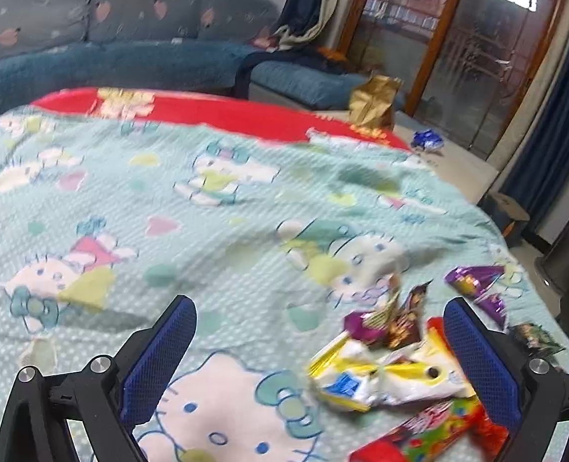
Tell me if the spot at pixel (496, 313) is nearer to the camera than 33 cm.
Yep

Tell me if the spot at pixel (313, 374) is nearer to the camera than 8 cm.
Nope

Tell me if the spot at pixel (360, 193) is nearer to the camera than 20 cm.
Nope

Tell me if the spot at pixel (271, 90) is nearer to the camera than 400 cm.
Yep

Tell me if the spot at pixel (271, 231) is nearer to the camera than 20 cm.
Nope

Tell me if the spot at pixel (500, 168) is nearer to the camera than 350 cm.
Yep

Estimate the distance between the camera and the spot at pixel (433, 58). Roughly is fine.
Around 189 cm

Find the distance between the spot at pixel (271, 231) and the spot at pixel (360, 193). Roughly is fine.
Around 16 cm

